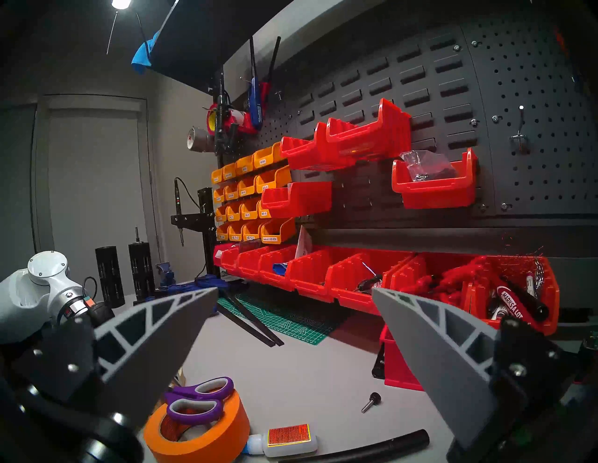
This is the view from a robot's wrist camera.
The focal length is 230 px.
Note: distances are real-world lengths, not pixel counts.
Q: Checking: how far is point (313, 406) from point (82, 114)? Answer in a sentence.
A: Going straight from point (313, 406) to point (82, 114) covers 273.3 centimetres.
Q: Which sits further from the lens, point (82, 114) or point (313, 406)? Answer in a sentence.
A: Between point (313, 406) and point (82, 114), the more distant from the lens is point (82, 114).
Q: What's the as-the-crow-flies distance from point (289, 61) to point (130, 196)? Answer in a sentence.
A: A straight line from point (289, 61) to point (130, 196) would be 208.5 centimetres long.
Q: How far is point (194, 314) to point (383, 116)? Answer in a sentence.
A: The Euclidean distance from point (194, 314) to point (383, 116) measures 35.1 centimetres.
